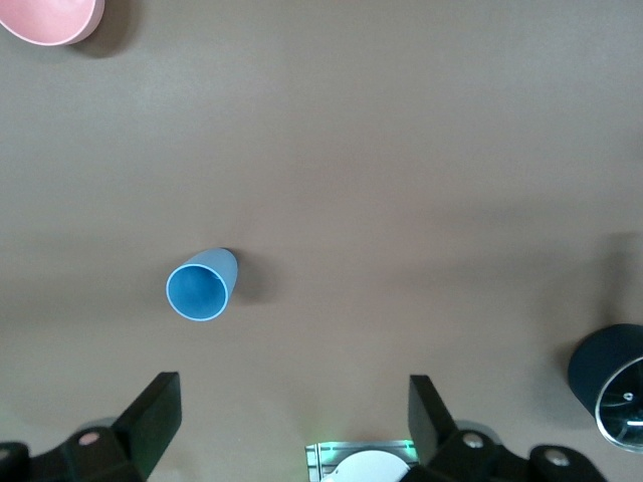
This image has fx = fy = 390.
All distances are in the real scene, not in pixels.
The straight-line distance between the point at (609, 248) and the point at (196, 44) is 64 cm.
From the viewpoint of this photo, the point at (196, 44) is 49 cm away.
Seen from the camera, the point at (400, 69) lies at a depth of 50 cm.
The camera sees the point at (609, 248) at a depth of 56 cm.
